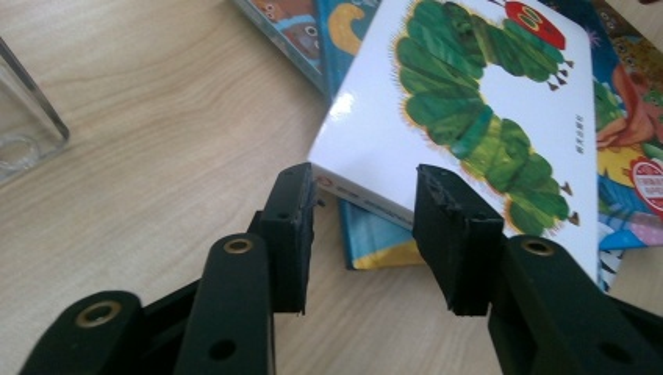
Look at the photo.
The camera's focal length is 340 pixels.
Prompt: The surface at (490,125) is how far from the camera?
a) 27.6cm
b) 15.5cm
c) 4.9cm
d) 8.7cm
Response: b) 15.5cm

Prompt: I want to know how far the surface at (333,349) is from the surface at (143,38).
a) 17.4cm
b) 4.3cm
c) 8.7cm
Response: a) 17.4cm

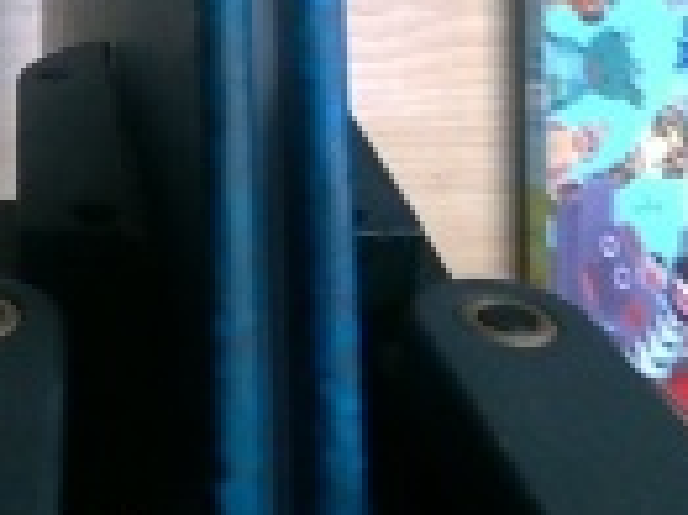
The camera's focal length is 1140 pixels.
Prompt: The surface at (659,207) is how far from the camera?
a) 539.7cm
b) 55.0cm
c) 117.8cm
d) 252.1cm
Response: b) 55.0cm

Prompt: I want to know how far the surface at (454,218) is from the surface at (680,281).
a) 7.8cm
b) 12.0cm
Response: b) 12.0cm

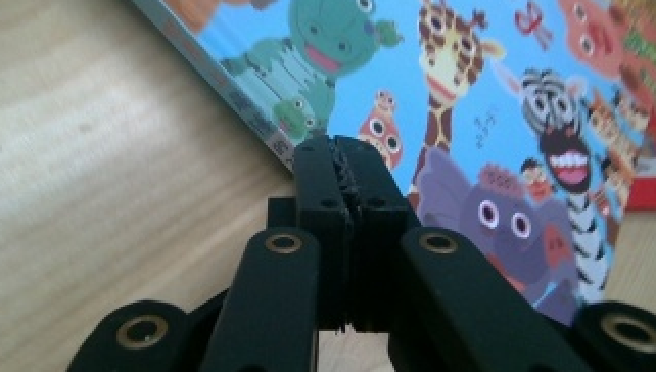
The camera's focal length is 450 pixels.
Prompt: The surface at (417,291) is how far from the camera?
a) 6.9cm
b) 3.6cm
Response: a) 6.9cm

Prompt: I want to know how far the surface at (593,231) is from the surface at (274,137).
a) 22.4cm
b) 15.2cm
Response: b) 15.2cm

